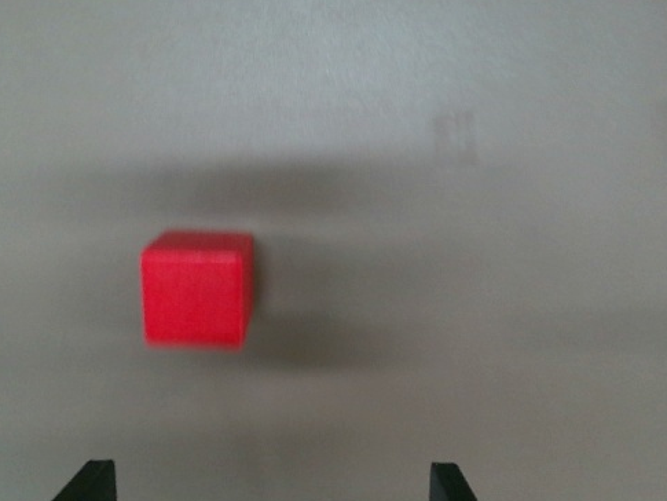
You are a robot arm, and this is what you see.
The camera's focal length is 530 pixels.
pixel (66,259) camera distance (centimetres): 29
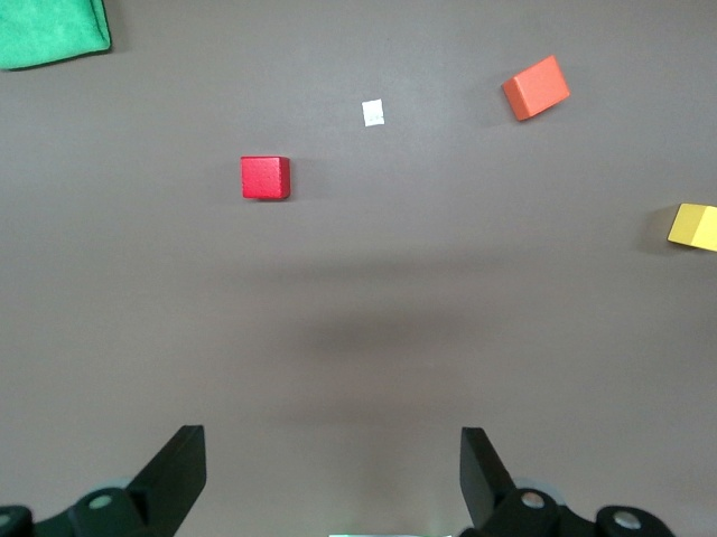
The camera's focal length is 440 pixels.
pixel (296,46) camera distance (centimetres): 53
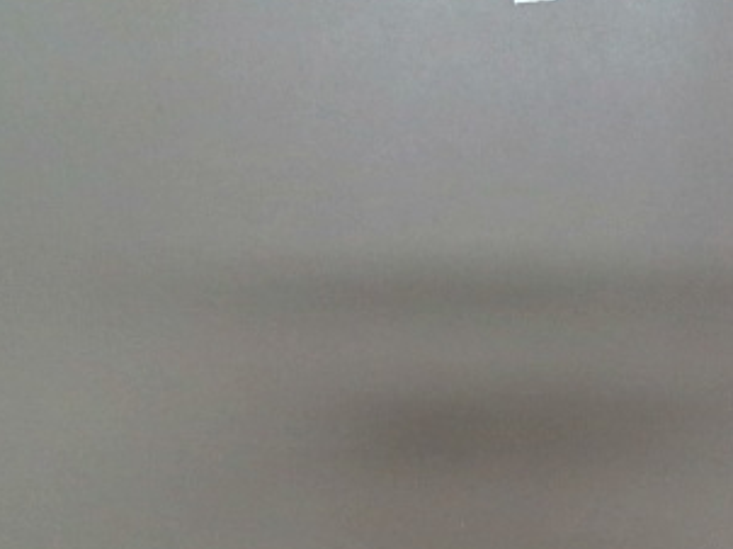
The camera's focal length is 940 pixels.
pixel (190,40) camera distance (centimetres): 58
